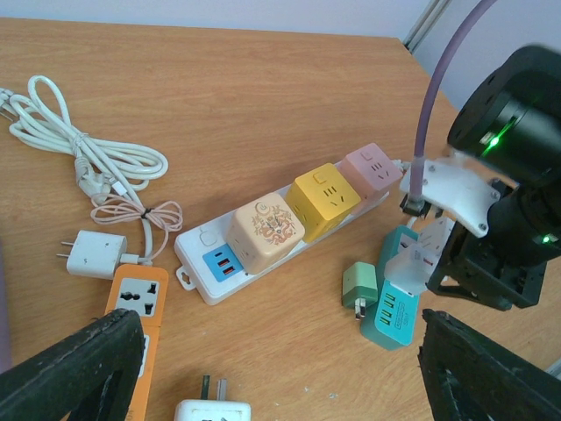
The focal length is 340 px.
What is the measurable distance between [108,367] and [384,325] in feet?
1.151

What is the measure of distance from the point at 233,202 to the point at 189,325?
0.159 metres

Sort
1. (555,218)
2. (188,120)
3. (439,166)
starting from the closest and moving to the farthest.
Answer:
(555,218)
(439,166)
(188,120)

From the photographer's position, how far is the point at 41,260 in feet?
1.084

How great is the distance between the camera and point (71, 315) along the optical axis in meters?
0.314

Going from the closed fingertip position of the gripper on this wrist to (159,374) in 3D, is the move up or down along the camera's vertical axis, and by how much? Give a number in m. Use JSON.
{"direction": "down", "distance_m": 0.118}

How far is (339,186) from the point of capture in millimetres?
384

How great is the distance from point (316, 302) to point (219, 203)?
167mm

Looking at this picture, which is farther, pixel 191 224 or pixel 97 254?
pixel 191 224

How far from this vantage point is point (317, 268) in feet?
1.389

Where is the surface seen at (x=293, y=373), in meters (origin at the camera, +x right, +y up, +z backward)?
(0.016, -0.169, -0.350)

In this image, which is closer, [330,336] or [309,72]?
[330,336]

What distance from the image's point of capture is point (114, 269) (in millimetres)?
321

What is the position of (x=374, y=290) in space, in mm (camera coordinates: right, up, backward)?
(109, -93, -384)

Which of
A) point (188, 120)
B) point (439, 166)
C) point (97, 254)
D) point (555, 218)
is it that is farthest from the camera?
point (188, 120)

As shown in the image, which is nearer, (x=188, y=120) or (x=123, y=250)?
(x=123, y=250)

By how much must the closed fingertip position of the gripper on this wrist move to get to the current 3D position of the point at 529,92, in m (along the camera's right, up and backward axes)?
(0.139, 0.098, -0.093)

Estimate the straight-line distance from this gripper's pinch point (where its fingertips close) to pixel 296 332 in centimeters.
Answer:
29.7

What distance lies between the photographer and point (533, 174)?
0.211 metres

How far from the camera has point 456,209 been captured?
10.72 inches

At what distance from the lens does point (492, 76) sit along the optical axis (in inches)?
8.02

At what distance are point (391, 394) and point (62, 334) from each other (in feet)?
1.101

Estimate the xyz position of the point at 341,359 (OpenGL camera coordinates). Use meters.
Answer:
(0.070, -0.165, -0.374)

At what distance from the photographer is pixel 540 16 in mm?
624

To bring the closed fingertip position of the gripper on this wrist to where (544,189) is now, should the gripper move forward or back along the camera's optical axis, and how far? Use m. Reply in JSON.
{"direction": "forward", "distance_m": 0.130}

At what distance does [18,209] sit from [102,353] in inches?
14.03
